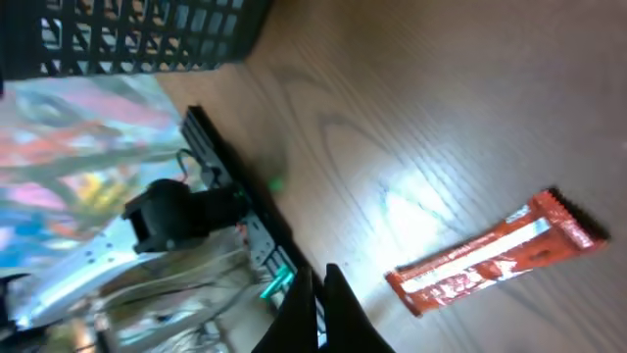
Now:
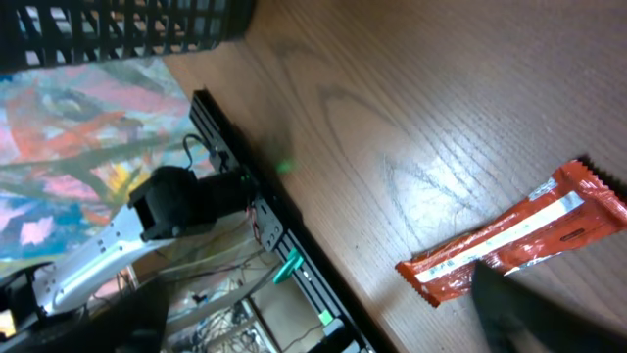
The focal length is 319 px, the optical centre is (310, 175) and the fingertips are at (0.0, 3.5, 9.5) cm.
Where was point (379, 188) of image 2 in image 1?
[372, 209]
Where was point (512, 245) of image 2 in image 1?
[490, 261]
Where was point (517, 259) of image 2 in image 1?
[494, 273]
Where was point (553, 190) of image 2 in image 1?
[526, 215]
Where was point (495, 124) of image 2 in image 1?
[479, 157]
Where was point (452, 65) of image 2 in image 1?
[444, 106]
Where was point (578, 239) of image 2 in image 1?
[543, 259]
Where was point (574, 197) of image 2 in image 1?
[543, 223]
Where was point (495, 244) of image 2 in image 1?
[475, 259]
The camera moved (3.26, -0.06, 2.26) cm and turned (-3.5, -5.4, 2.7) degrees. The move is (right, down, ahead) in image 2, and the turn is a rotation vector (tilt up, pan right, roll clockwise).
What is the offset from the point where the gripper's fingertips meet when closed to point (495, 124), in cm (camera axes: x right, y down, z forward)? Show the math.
In image 1: (479, 157)
Lens distortion: small
Without the rotation = (479, 157) rotated by (3.5, 5.4, -2.7) degrees = (519, 127)
Disparity in x = 519 - 495 = 24 px
Pixels from centre = 519 - 310 = 209 px
Depth = (focal length * move right - pixels from centre * move ahead) / disparity = (319 * 3.26 - 209 * 2.26) / 24 = (1039.94 - 472.34) / 24 = 567.6 / 24 = 23.7 cm
Right of the camera ~ 13.9 cm
Down from the camera ~ -3.8 cm
From the fingertips = (right, down, depth) - fingertips = (13.9, -3.8, 23.7) - (0.0, 3.5, 9.5) = (13.9, -7.3, 14.2) cm
Would the fingertips close on that exact spot? no
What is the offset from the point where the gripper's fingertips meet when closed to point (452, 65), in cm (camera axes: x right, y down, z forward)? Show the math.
In image 1: (444, 106)
Lens distortion: small
Without the rotation = (444, 106) rotated by (3.5, 5.4, -2.7) degrees = (479, 74)
Disparity in x = 479 - 452 = 27 px
Pixels from centre = 479 - 310 = 169 px
Depth = (focal length * move right - pixels from centre * move ahead) / disparity = (319 * 3.26 - 169 * 2.26) / 27 = (1039.94 - 381.94) / 27 = 658 / 27 = 24.4 cm
Right of the camera = (x - centre x) * depth / focal length = (452 - 310) * 24.4 / 319 = 10.9 cm
Down from the camera = (y - centre y) * depth / focal length = (65 - 175) * 24.4 / 319 = -8.4 cm
From the fingertips = (right, down, depth) - fingertips = (10.9, -8.4, 24.4) - (0.0, 3.5, 9.5) = (10.9, -11.9, 14.9) cm
Would the fingertips close on that exact spot? no
